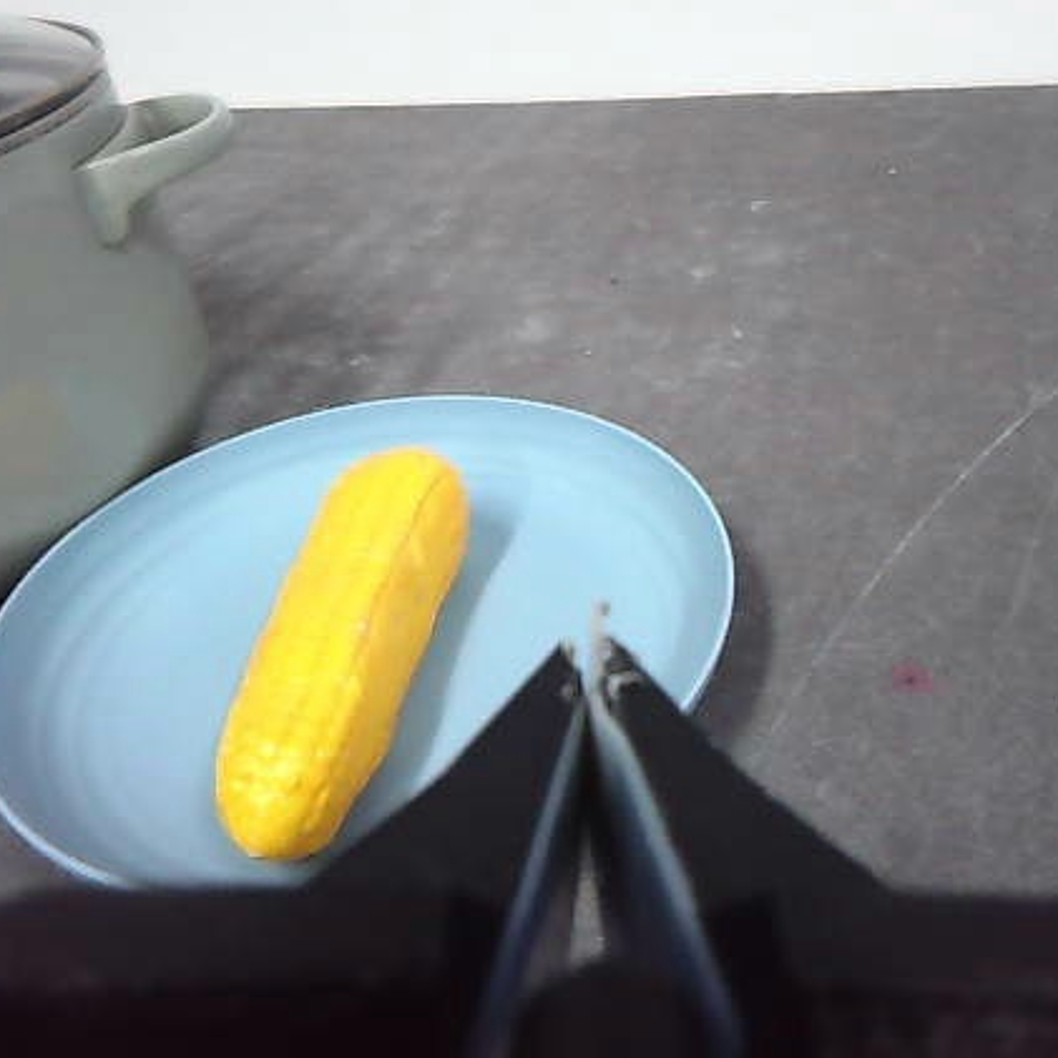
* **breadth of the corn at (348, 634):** 3.9 cm
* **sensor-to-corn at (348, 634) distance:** 27.3 cm
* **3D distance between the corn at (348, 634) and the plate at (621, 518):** 10.6 cm
